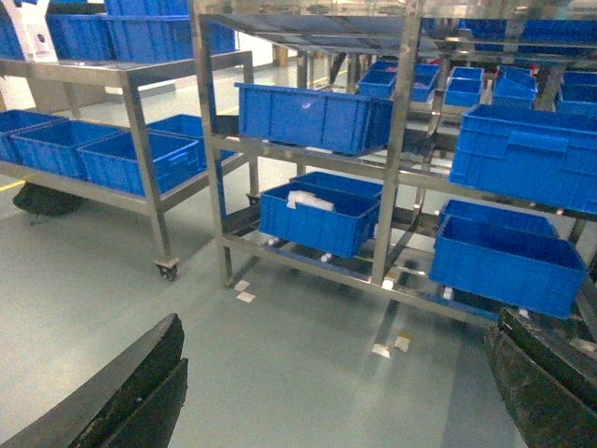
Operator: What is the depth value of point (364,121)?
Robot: 1.13 m
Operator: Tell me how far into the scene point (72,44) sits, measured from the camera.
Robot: 1.63 m
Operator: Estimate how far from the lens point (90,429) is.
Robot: 0.06 m
